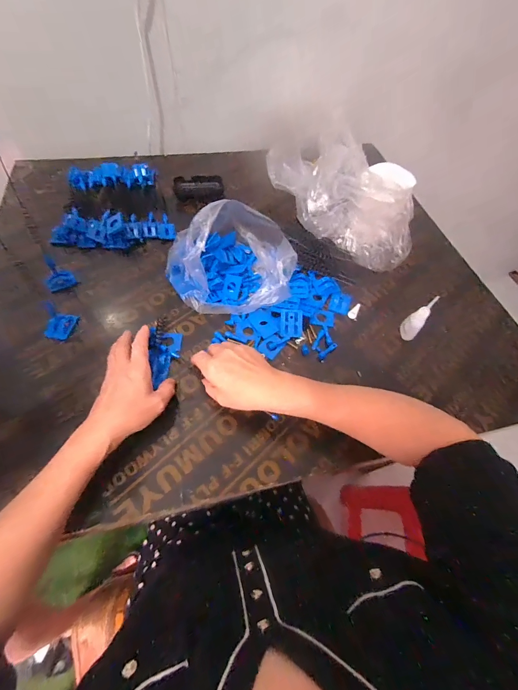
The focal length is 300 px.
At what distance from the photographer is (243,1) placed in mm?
576

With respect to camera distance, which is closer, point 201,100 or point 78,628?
point 78,628

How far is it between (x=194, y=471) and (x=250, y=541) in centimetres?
25.1

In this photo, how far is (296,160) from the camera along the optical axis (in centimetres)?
65.9

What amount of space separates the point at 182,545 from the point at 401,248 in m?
0.654

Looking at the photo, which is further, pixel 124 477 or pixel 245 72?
pixel 245 72

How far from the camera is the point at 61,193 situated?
2.129 feet

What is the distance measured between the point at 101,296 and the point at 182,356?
19.8 cm

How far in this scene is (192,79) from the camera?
676 mm

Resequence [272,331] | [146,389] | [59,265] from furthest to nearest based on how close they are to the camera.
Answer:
1. [59,265]
2. [272,331]
3. [146,389]

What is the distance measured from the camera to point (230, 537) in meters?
0.528

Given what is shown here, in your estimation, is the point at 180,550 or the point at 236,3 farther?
the point at 236,3

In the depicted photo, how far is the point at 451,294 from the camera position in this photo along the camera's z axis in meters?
0.532

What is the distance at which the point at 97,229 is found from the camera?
56.7 cm

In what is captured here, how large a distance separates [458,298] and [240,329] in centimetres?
39.4

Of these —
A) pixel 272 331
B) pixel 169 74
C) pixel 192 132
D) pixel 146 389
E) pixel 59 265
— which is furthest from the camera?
pixel 192 132

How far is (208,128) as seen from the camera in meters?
0.756

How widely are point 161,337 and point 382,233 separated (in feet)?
1.402

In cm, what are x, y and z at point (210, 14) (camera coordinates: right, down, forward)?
(-9.8, -66.5, 59.4)

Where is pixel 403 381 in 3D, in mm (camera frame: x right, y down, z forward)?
(225, 58, 460)

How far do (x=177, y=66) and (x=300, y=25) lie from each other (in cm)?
27.3

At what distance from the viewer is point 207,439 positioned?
39.7cm

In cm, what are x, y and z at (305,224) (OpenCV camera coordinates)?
(8.7, -22.8, 55.7)
